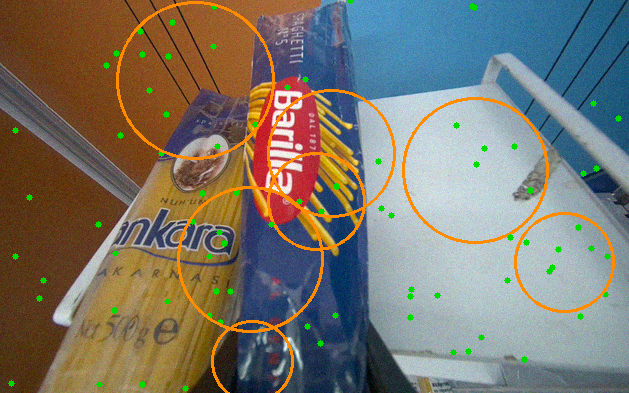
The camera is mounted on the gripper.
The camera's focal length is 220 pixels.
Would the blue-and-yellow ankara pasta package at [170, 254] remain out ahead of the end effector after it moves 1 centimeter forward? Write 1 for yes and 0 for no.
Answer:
1
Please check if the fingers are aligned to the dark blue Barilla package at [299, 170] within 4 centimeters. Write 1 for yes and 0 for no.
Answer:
0
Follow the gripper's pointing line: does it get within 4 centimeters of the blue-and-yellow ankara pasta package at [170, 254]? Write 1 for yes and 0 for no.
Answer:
0
